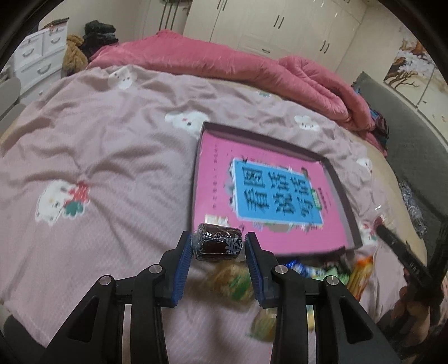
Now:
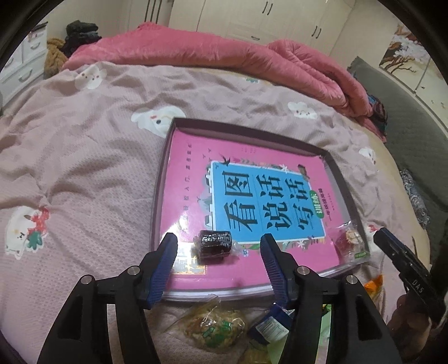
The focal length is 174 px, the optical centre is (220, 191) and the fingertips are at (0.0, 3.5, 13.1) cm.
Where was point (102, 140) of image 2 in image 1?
[143, 133]
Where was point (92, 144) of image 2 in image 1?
[133, 135]
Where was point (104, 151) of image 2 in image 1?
[146, 141]
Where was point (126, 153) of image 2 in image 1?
[165, 145]
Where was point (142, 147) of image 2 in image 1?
[178, 142]
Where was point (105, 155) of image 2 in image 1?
[147, 145]
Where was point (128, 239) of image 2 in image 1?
[168, 210]
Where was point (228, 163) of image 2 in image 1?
[246, 161]
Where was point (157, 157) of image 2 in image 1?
[191, 151]
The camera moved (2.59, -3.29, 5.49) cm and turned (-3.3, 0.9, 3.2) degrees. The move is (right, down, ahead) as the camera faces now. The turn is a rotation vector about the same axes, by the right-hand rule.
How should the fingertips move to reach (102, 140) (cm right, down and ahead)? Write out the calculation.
Same point in image 1: (143, 133)
Lens distortion: too large to triangulate
Depth by eye ≈ 19.3 cm
Right of the camera ≈ -16.5 cm
Down from the camera ≈ -7.1 cm
From the fingertips = (right, down, depth) − fingertips = (-16.5, -7.1, 19.3) − (0.0, 3.5, 13.1) = (-16.5, -10.6, 6.2) cm
Would closing now pinch that exact spot? no
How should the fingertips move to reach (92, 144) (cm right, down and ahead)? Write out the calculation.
Same point in image 1: (133, 135)
Lens distortion: too large to triangulate
Depth by eye ≈ 18.6 cm
Right of the camera ≈ -17.8 cm
Down from the camera ≈ -6.6 cm
From the fingertips = (right, down, depth) − fingertips = (-17.8, -6.6, 18.6) − (0.0, 3.5, 13.1) = (-17.8, -10.1, 5.5) cm
Would closing now pinch that exact spot? no
